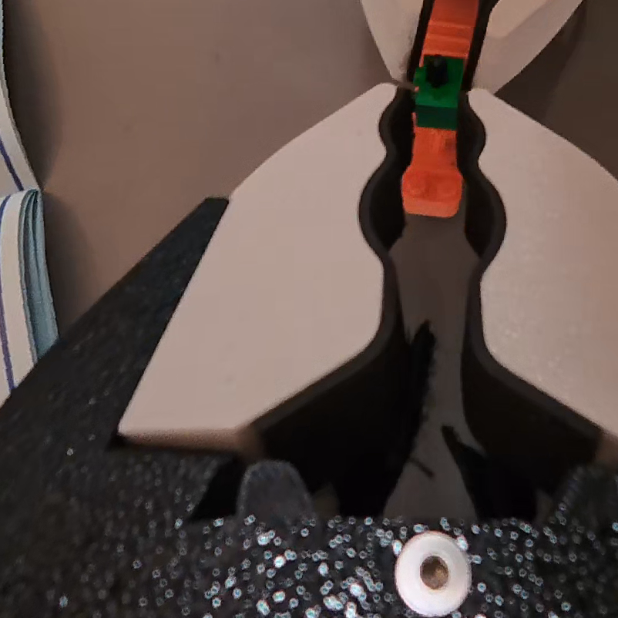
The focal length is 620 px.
### What depth would a depth sensor at the camera report for the spot at pixel 517,167? Answer in centimetres.
9.4 cm

### please estimate depth for the spot at pixel 195,31
Answer in centimetres.
17.8 cm

### I need to know: is the spot at pixel 215,337 nearer the camera than the spot at pixel 362,603 is?
nope

### If I'm looking through this camera, how far away is the spot at pixel 148,615? Answer in centimetres.
5.8 cm

### Tell me if the spot at pixel 223,546 is beyond 3 cm from the camera.
yep

### how far the spot at pixel 148,615 from the spot at pixel 362,603
Answer in centimetres.
1.6 cm

### How distant is the spot at pixel 215,337 from the spot at pixel 517,167? Answer in centimetres.
5.2 cm

### what is distance between the spot at pixel 223,546 and the spot at pixel 195,31
Answer in centimetres.
15.8 cm

